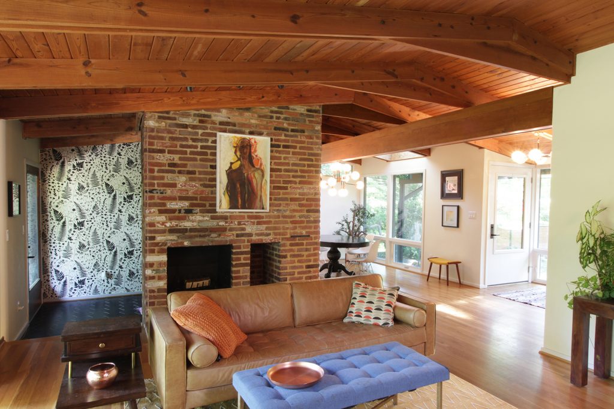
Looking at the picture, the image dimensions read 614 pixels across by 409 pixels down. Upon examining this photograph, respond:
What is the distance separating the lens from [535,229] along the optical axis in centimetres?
766

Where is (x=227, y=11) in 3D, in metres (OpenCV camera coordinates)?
(-0.46, -1.11, 2.32)

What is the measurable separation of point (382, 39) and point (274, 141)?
7.60ft

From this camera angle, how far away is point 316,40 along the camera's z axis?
9.37 feet

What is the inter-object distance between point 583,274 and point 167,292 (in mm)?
4250

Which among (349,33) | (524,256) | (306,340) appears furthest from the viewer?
(524,256)

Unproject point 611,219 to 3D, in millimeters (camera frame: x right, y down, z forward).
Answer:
(2647, 133, 3514)

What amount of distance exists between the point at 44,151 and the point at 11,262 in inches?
97.0

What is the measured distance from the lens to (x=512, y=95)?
16.9 ft

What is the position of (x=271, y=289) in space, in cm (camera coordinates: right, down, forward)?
(-32, 76, 358)

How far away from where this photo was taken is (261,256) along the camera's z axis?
5422mm

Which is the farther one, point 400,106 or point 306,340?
point 400,106

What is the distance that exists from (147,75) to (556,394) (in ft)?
13.4

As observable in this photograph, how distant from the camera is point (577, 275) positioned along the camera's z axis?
378 centimetres

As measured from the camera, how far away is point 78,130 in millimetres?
4965

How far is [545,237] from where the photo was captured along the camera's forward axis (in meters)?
7.56

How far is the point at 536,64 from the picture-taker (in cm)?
361

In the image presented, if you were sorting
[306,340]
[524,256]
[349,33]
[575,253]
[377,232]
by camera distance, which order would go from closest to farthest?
1. [349,33]
2. [306,340]
3. [575,253]
4. [524,256]
5. [377,232]

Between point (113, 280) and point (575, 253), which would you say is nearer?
point (575, 253)

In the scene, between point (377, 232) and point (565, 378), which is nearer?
point (565, 378)

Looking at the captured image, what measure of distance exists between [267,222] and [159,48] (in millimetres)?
2408

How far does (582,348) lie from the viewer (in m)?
3.38

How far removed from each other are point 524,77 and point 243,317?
3940 millimetres
